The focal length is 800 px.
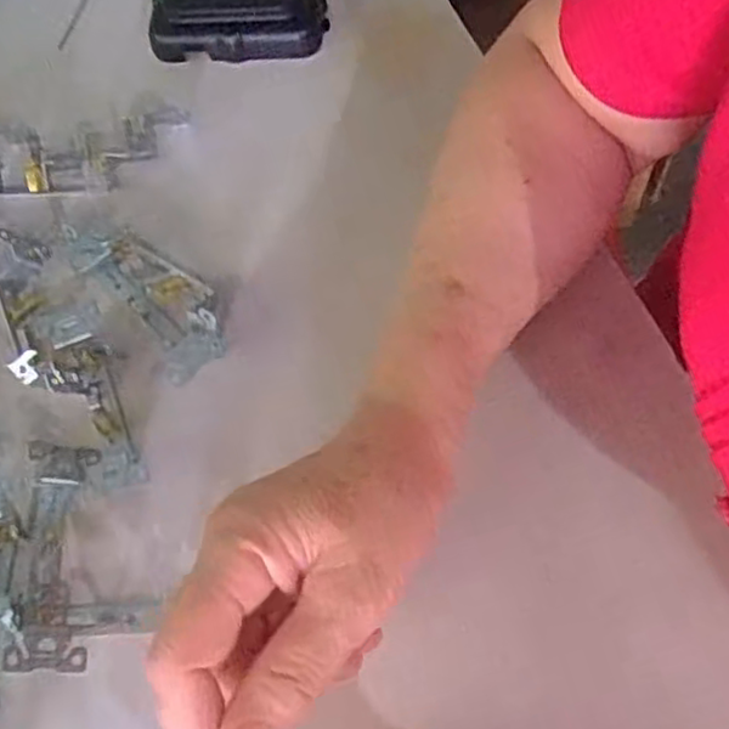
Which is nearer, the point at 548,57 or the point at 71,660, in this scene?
the point at 71,660

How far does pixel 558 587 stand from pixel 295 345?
17.9 centimetres

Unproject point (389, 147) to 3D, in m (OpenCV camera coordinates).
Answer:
(0.015, -0.130, 0.480)

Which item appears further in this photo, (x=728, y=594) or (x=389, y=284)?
(x=389, y=284)

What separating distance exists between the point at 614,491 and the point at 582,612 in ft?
0.190

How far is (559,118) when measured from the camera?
1.198ft

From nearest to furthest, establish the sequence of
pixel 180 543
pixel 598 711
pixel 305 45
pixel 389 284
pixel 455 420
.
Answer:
1. pixel 455 420
2. pixel 598 711
3. pixel 180 543
4. pixel 389 284
5. pixel 305 45

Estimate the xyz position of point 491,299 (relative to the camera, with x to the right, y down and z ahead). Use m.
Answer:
(0.055, -0.028, 0.343)

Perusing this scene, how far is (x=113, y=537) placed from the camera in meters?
0.392

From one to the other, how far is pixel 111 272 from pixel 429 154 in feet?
0.632

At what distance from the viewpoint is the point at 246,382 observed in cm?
41.9

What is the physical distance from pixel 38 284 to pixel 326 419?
18.5cm

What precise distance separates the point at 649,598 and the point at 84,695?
0.259 metres

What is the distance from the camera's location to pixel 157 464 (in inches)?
15.84

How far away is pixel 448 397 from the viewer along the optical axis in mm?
313

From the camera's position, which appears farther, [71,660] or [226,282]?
[226,282]

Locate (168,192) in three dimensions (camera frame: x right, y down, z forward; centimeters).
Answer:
(-11.5, -10.1, 48.0)

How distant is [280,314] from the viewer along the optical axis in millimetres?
436

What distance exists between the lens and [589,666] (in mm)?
350

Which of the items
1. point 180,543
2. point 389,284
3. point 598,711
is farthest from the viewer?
point 389,284

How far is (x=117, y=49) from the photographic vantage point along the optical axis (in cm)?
52.0

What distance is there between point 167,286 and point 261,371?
0.233ft

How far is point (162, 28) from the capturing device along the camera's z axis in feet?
1.657
